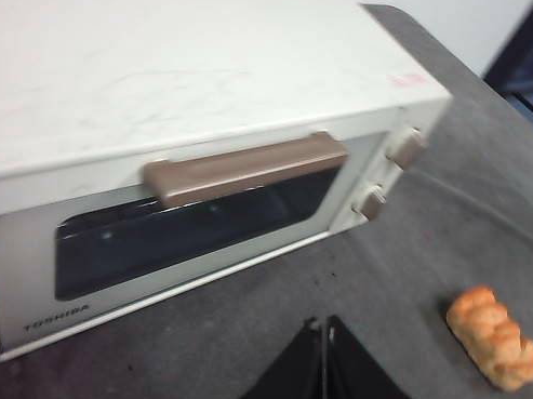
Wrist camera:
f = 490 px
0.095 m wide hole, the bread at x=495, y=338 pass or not yes
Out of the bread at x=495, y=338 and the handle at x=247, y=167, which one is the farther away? the bread
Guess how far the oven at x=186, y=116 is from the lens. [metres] roughly 0.278 m
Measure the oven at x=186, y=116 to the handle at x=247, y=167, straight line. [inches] roughly 1.7 in
